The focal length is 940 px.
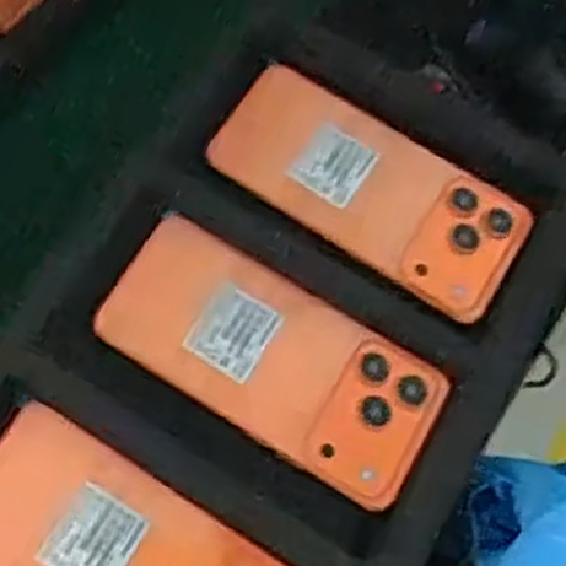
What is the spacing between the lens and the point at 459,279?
485 millimetres

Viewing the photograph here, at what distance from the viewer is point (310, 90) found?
50.5 centimetres

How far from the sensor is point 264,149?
50.9 centimetres

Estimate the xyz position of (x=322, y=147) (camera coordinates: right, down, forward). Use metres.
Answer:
(0.021, -0.073, 0.507)

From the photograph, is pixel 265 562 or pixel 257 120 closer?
pixel 265 562

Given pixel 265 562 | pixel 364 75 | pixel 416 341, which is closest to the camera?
pixel 265 562

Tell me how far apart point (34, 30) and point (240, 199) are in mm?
388

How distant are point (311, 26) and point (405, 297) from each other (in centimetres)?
38.4

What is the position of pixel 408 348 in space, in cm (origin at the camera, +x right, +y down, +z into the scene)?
(5.9, 3.0, 47.1)

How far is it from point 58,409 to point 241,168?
16.6 cm

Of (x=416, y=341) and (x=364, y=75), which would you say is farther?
(x=364, y=75)

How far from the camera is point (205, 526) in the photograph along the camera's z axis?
429mm

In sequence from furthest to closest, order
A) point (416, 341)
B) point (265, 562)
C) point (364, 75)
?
1. point (364, 75)
2. point (416, 341)
3. point (265, 562)

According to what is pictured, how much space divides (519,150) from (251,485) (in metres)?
0.47

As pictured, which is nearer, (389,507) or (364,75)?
(389,507)

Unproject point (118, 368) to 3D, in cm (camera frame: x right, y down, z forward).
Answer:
(-7.8, 4.0, 44.3)

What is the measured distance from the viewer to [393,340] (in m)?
0.47

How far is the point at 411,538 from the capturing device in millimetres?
439

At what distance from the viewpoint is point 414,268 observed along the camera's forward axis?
488 mm

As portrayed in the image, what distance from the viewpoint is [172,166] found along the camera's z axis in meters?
0.48

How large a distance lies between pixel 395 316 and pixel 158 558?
0.523 feet

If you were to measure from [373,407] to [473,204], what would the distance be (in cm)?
11.9

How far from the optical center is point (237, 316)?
1.523 feet
